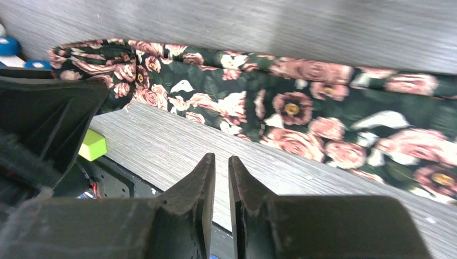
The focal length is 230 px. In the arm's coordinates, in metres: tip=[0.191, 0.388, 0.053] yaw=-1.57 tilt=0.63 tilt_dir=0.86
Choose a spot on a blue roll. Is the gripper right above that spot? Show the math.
Blue roll: at (10, 49)
Spot straight below the gripper: (243, 137)
Error right in the picture ≈ -0.304 m
Error up in the picture ≈ 0.045 m
Picture right, in the arm's axes = (cos(yaw), sin(yaw)) = (cos(-1.57), sin(-1.57)) = (0.001, -1.000)
Picture up, in the arm's axes = (-sin(yaw), cos(yaw)) = (1.000, 0.001)
Move = error right · picture right + error up · picture up = -0.304 · (0.001, -1.000) + 0.045 · (1.000, 0.001) = (0.045, 0.304) m
Goal = tip + move = (0.191, 0.388) + (0.045, 0.304) = (0.236, 0.692) m
Length of the move = √(0.045² + 0.304²) = 0.307 m
Lined up (within 0.02 m)? 0.307 ≥ 0.02, so no
